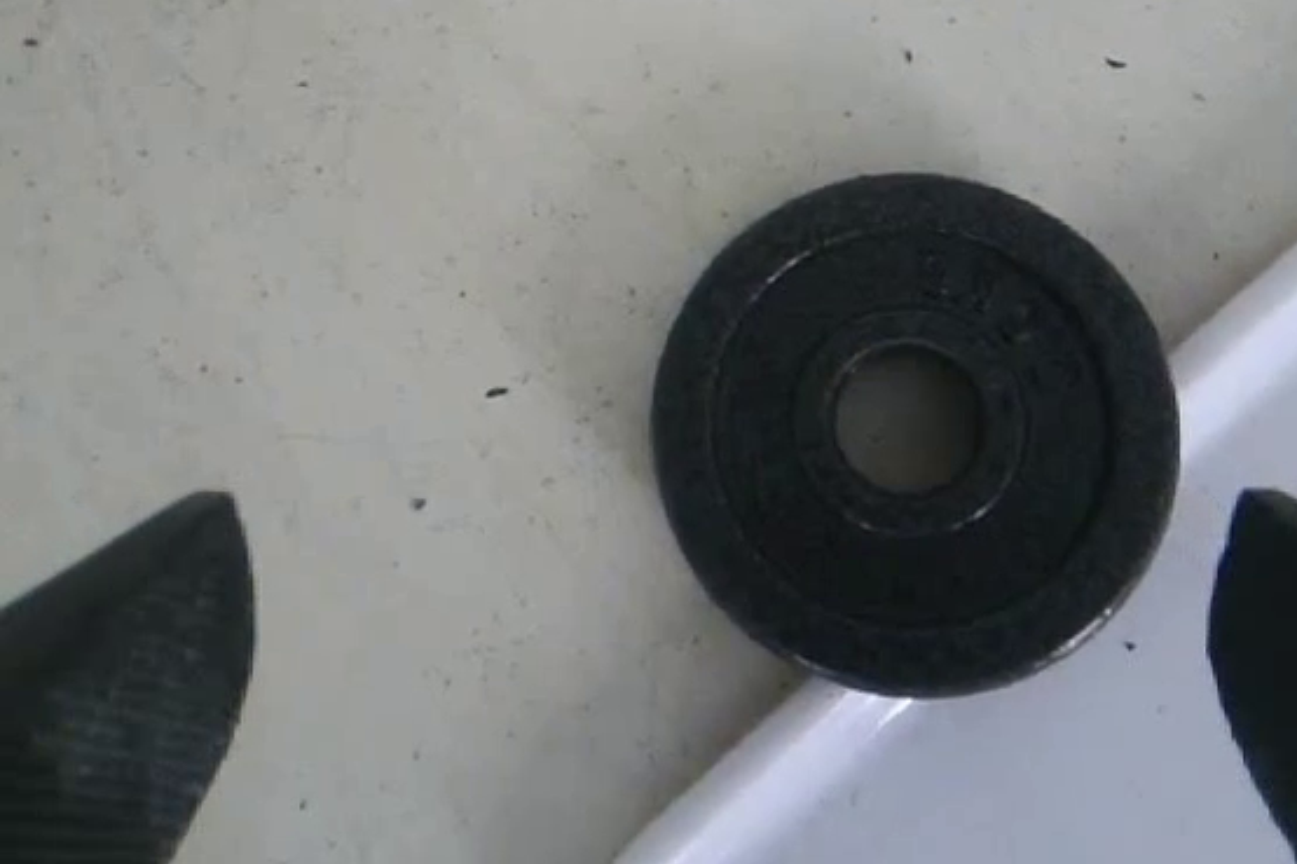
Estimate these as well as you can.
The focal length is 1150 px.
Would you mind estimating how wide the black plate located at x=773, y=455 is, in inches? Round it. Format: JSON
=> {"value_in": 4}
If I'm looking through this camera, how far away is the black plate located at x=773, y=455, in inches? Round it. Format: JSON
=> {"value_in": 8}
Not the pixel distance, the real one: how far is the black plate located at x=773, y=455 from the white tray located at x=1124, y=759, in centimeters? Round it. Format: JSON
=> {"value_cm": 9}
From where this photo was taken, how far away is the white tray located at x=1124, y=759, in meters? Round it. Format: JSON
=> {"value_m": 0.21}
